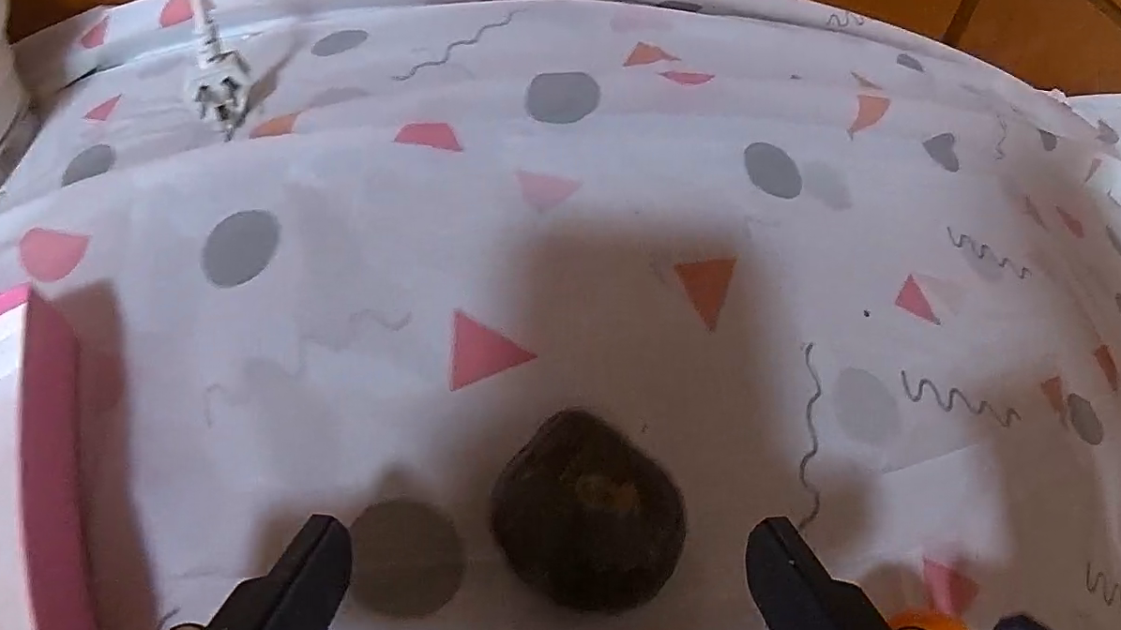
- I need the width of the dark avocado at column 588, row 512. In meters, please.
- 0.045 meters
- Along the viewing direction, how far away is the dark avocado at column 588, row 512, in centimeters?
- 12.1 centimeters
